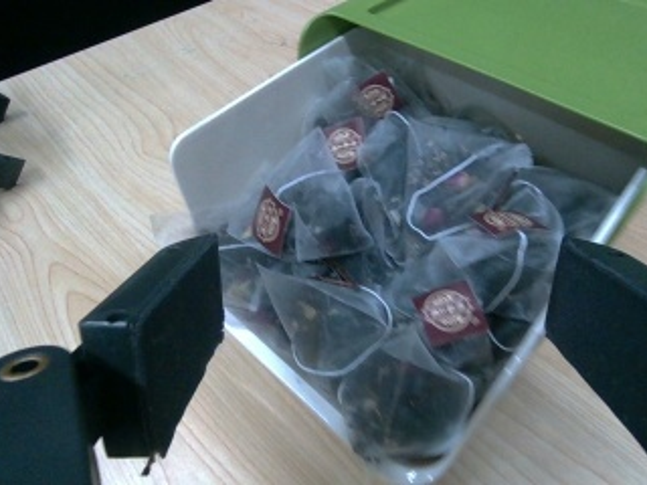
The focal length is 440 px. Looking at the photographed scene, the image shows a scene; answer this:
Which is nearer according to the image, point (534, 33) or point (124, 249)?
point (534, 33)

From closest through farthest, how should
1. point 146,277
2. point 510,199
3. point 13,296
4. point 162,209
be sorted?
1. point 146,277
2. point 510,199
3. point 13,296
4. point 162,209

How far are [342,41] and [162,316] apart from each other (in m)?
0.163

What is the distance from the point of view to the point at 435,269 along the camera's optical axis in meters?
0.146

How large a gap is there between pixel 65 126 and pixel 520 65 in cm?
35.2

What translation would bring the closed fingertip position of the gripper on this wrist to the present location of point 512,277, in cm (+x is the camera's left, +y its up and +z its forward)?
(-4.6, -0.3, 2.3)

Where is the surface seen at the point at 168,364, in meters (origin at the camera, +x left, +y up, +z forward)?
(0.026, -0.020, 0.074)

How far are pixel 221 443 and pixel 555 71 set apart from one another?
206 mm

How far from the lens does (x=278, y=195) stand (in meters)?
0.157

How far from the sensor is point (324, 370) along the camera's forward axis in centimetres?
15.1

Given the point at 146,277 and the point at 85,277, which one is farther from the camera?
the point at 85,277

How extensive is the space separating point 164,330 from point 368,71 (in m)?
0.161

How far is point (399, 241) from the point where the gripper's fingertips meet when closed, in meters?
0.066

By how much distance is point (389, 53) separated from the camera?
21.1 centimetres

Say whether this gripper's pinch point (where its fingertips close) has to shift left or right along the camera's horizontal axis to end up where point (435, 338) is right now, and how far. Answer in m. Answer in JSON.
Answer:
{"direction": "right", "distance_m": 0.021}

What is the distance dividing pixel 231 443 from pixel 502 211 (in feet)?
0.506

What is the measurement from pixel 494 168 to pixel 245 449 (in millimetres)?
160

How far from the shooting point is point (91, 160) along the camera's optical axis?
0.335m

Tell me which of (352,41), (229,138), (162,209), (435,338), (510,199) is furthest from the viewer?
(162,209)

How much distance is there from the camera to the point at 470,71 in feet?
0.504

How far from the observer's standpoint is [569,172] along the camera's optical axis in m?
0.171

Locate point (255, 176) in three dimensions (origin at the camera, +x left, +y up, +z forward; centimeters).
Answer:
(3.0, 2.9, 19.5)

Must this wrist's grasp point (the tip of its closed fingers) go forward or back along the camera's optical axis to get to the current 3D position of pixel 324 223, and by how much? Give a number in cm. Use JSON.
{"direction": "forward", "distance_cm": 5.1}

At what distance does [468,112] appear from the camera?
0.207 metres

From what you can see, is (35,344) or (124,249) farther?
(124,249)

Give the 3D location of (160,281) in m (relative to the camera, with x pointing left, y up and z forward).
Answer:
(0.028, -0.007, 0.077)

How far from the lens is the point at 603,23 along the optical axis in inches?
6.96
